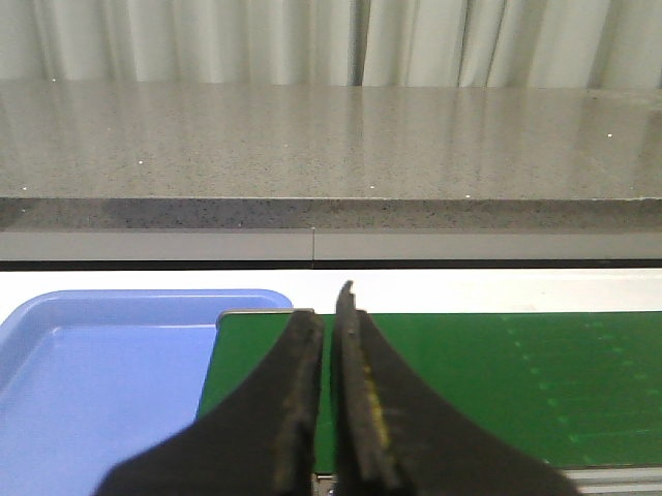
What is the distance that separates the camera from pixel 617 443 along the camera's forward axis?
309mm

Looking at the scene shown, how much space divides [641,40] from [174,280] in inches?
43.20

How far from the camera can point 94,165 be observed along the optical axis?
64.5cm

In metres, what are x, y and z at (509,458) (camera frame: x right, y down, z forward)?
(0.021, 0.028, 0.061)

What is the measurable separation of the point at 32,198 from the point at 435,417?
595mm

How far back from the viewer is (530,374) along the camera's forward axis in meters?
0.363

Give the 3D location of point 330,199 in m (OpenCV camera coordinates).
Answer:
(-0.002, -0.028, 0.571)

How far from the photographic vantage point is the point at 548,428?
1.053 feet

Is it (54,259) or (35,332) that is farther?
(54,259)

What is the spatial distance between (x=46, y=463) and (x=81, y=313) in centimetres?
16.5

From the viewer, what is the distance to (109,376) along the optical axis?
446 mm

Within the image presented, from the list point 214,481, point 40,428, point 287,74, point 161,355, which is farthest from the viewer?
point 287,74

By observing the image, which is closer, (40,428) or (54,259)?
(40,428)

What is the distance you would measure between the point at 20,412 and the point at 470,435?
1.473ft

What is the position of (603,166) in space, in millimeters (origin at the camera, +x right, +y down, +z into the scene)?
(359, -77, 675)

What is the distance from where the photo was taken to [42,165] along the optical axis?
0.642 meters

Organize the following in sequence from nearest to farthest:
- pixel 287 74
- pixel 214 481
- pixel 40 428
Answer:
pixel 214 481
pixel 40 428
pixel 287 74

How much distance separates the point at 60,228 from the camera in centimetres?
57.5

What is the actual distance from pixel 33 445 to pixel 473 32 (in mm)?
1026

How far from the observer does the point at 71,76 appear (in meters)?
1.082

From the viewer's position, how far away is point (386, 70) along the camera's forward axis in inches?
43.70

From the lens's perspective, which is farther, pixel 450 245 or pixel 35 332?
pixel 450 245

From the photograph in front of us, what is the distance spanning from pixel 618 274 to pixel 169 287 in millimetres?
527
